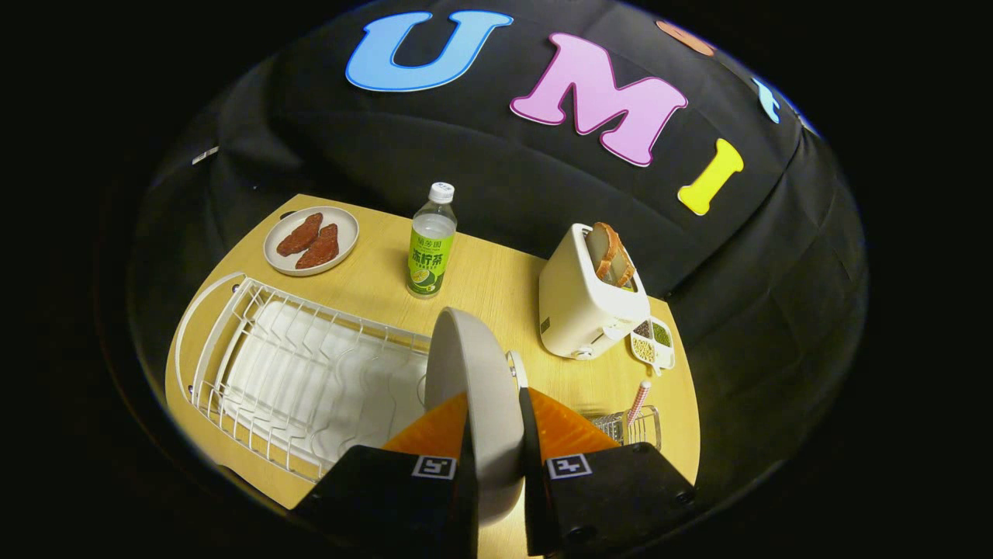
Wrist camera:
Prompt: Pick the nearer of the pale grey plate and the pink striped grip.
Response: pale grey plate

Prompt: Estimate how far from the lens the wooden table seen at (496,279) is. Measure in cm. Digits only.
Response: 49.7

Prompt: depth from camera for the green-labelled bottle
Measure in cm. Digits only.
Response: 32.0

